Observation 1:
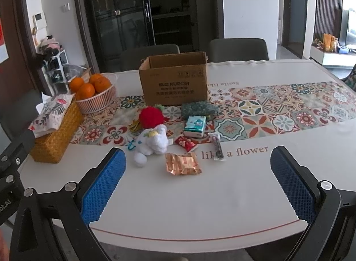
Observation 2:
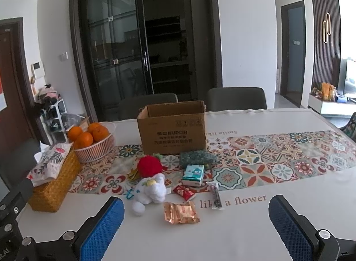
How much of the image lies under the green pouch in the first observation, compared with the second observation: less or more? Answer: more
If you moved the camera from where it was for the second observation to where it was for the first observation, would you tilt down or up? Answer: down
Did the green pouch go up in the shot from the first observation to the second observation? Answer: no
